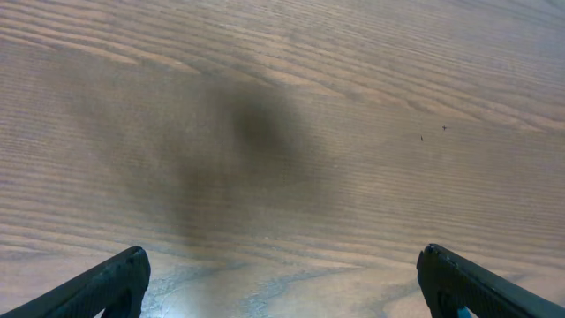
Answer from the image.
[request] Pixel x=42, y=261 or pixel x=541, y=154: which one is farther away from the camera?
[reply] Pixel x=541, y=154
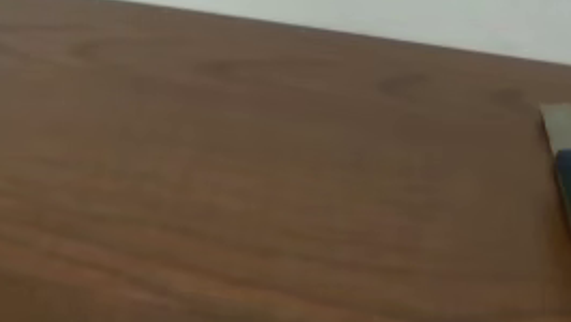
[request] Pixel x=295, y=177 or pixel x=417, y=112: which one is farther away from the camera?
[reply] Pixel x=417, y=112
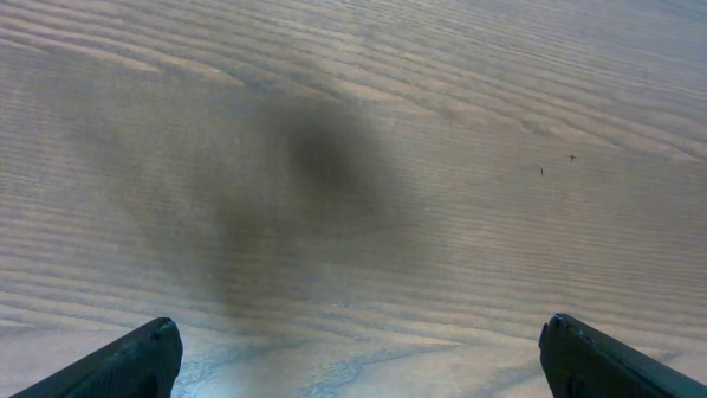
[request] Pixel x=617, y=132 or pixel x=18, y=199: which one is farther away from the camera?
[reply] Pixel x=617, y=132
